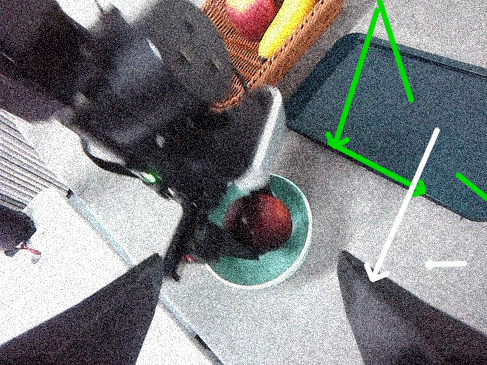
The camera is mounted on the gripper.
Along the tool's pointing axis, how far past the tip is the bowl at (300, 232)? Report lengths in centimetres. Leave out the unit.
19.3
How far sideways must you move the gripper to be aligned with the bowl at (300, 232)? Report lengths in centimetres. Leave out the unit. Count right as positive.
+5.0
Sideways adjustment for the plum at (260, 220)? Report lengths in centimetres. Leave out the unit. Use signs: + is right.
+0.9
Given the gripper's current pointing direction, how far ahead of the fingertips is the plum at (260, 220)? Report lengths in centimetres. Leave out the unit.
16.9
